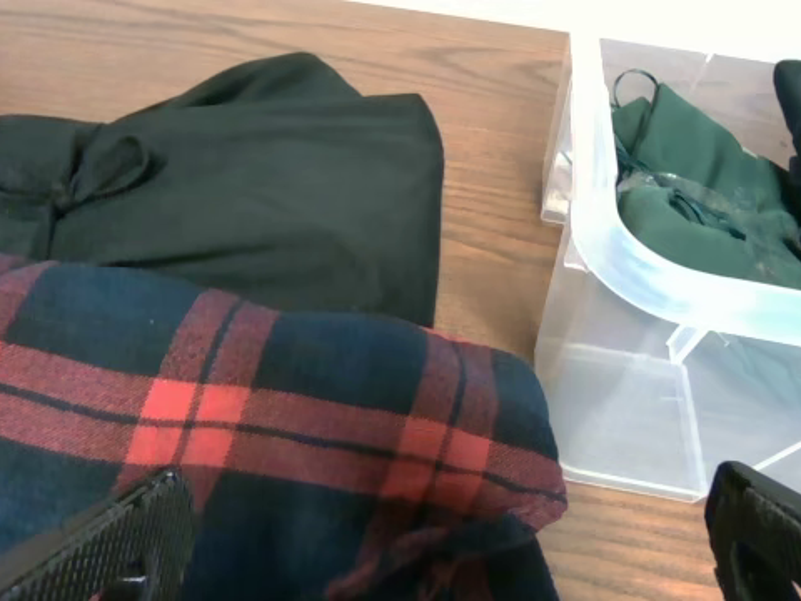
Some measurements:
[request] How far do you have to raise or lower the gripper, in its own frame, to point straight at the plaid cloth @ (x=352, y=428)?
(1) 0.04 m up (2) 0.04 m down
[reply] (2) 0.04 m down
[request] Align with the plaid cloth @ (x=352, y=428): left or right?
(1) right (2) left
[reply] (2) left
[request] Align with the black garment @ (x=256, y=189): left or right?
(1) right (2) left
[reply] (2) left
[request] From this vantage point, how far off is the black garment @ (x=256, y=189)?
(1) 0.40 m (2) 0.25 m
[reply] (2) 0.25 m
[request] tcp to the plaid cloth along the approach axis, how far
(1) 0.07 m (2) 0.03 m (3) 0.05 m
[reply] (1) 0.07 m
